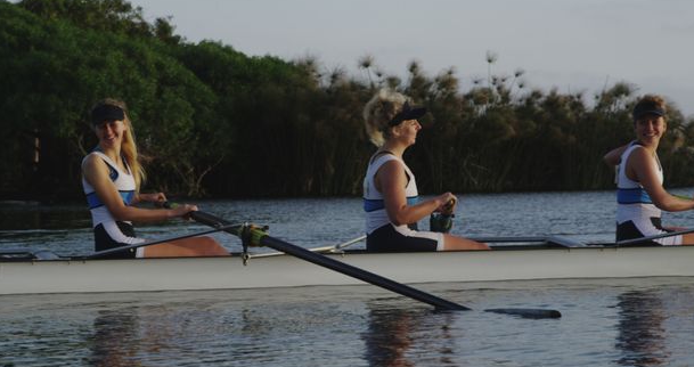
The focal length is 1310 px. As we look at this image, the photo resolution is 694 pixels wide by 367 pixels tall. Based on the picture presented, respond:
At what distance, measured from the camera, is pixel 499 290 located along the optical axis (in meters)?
12.7

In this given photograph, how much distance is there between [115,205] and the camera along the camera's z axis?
11469mm

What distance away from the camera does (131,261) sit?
1176 cm

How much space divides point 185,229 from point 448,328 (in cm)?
1680

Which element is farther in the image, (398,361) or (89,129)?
(89,129)

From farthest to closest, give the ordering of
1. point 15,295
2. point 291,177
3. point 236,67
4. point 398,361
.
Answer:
point 236,67
point 291,177
point 15,295
point 398,361

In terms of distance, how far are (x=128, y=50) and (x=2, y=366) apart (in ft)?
143

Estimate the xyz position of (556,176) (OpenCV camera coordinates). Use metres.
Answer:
(7.85, -0.28, 49.19)

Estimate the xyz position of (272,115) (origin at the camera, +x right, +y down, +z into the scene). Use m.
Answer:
(-2.72, -2.49, 48.21)

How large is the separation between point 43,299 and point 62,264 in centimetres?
36

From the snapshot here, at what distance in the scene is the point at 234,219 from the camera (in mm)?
31692

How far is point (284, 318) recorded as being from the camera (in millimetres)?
11036

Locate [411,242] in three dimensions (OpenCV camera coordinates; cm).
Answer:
(60, 54, 1217)

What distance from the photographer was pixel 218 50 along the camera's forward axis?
60.2 metres

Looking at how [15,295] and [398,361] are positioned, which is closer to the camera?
[398,361]

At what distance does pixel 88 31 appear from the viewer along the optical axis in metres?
53.0

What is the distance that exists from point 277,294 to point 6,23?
3992 cm

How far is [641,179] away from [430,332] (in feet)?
11.4

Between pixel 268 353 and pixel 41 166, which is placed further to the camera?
pixel 41 166

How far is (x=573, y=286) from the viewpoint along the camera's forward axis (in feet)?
42.3

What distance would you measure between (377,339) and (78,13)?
201 feet

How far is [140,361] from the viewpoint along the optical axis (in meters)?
8.84

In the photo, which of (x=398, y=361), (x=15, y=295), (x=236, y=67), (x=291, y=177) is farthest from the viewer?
(x=236, y=67)
